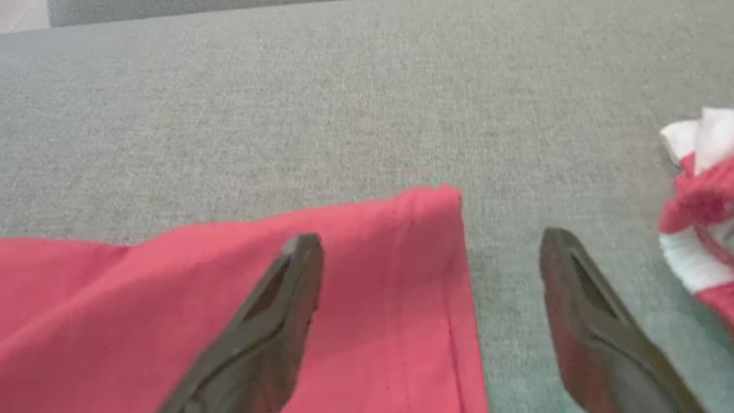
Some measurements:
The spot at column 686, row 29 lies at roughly 9 inches from the camera.
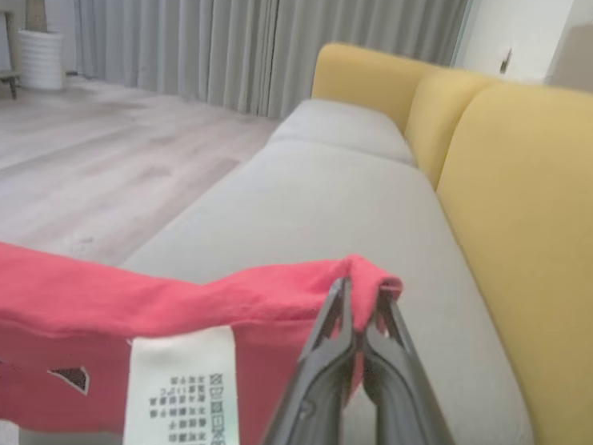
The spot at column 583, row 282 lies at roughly 16 inches from the camera.
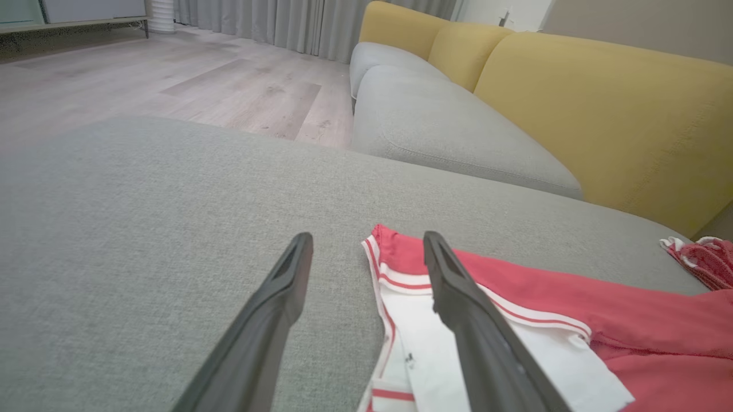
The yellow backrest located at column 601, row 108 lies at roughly 29 inches from the camera.
